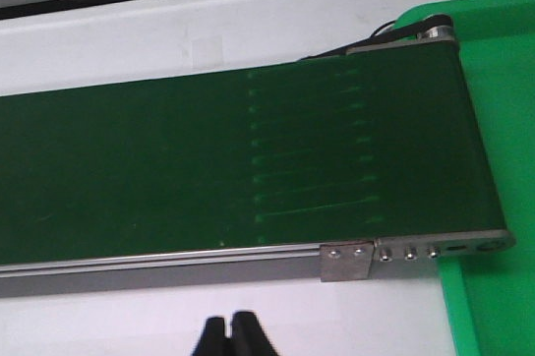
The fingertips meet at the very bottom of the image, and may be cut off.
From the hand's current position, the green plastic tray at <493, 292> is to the right.
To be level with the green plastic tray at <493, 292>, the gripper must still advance 20.3 centimeters.
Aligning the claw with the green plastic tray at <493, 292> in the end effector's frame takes 18.0 centimeters right and 9.5 centimeters down.
